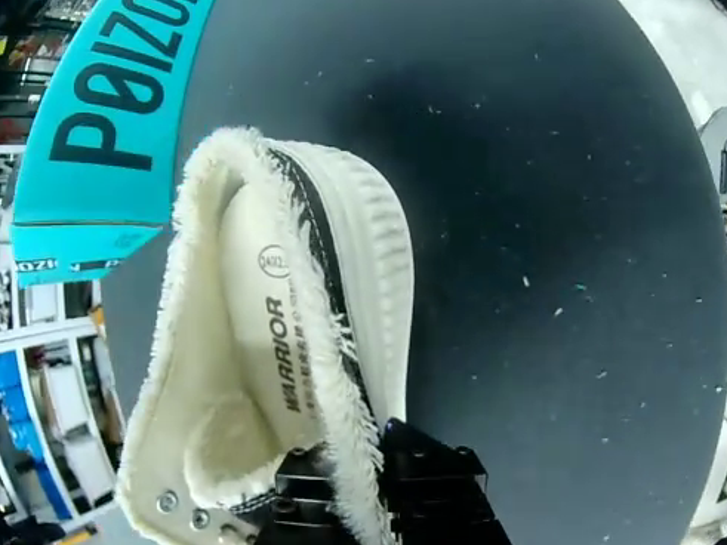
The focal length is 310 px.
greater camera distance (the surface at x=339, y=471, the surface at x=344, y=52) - the surface at x=344, y=52
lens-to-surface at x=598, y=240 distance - 102 millimeters
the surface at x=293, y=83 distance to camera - 178 millimeters
